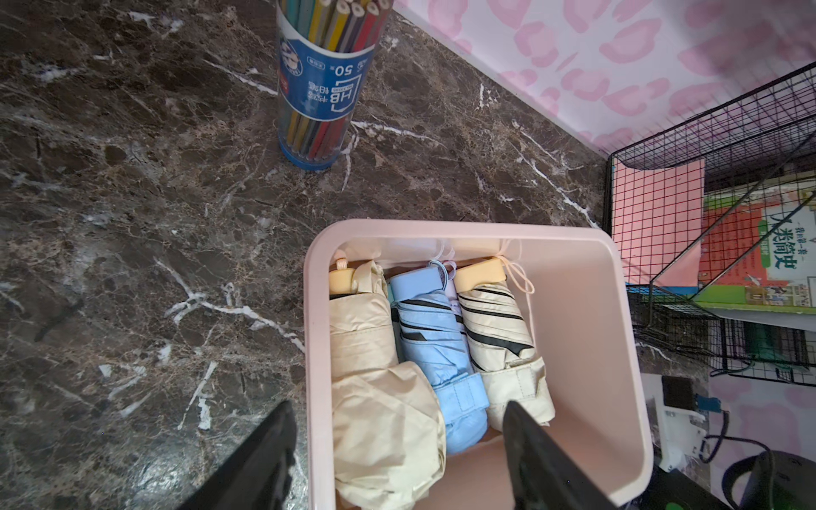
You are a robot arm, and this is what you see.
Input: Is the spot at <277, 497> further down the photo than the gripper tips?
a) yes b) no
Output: a
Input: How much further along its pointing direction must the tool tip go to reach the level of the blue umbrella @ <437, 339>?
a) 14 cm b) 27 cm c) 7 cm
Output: a
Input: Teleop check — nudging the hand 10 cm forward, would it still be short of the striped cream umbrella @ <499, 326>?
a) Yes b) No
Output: a
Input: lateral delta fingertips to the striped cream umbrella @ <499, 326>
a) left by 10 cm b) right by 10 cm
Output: b
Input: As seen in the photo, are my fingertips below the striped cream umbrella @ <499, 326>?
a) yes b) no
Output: a
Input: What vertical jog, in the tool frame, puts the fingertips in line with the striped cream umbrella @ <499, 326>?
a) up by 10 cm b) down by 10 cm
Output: b
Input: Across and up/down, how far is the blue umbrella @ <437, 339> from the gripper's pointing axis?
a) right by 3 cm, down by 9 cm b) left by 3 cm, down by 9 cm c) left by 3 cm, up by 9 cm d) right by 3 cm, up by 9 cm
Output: a
